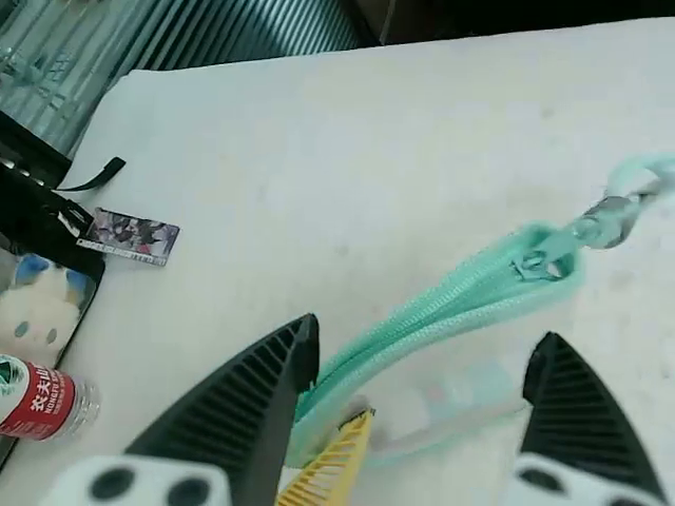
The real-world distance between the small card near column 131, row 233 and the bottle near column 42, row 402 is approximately 20.4 cm.
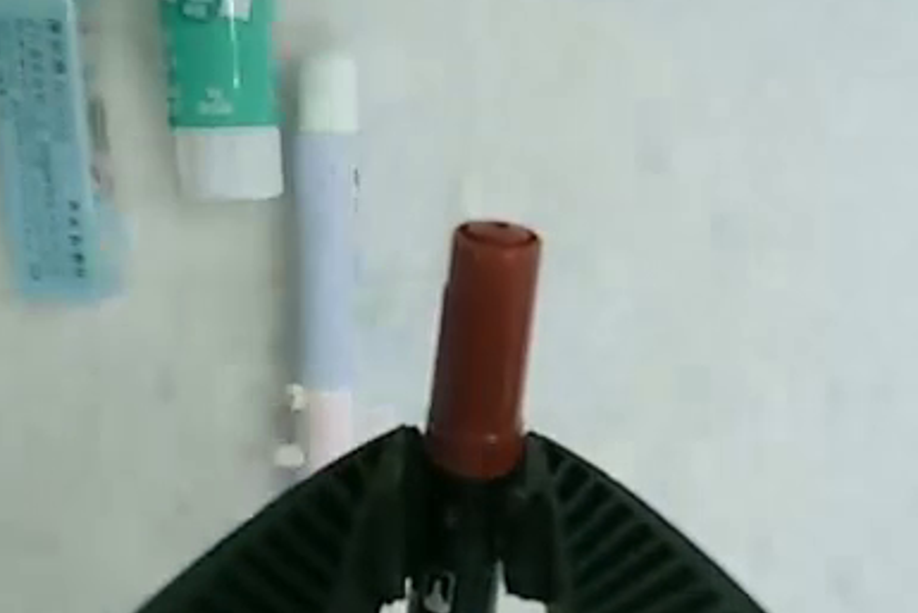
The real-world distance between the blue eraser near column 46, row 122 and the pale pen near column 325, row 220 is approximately 6.0 cm.
